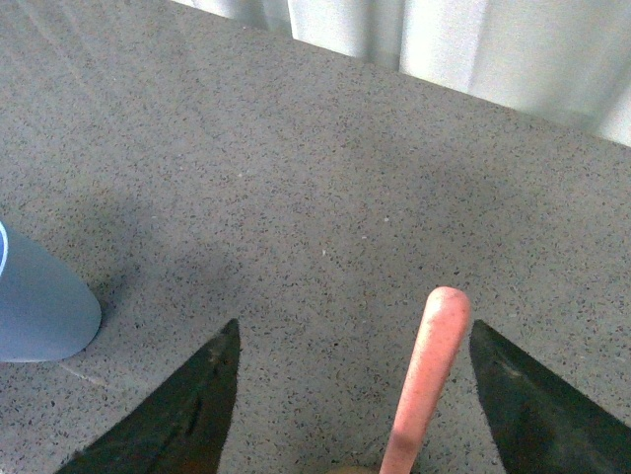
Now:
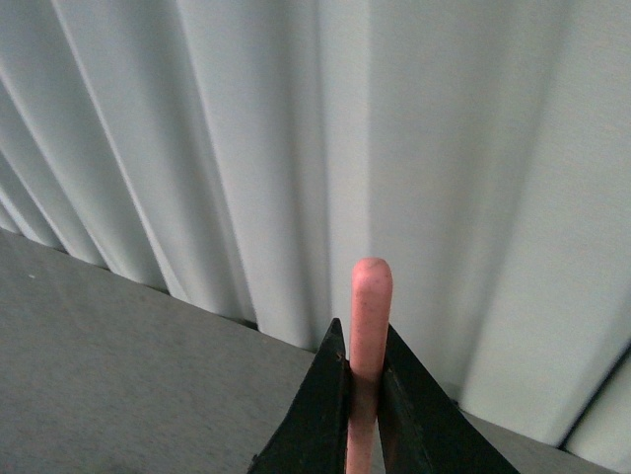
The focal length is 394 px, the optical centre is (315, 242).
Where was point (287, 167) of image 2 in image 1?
out of view
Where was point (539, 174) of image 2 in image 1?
out of view
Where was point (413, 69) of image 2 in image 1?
out of view
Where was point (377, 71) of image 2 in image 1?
out of view
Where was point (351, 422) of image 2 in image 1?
on the gripper
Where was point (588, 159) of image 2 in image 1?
out of view
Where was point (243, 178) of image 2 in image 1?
out of view
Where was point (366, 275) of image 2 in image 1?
moved
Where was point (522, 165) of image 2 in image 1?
out of view
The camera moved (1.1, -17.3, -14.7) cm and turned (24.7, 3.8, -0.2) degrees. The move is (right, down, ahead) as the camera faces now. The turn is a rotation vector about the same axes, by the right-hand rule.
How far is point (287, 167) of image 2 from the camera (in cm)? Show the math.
In image 1: out of view, so can't triangulate
Depth by eye: about 39.8 cm
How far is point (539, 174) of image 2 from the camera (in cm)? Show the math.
In image 1: out of view, so can't triangulate
Depth by eye: about 28.6 cm
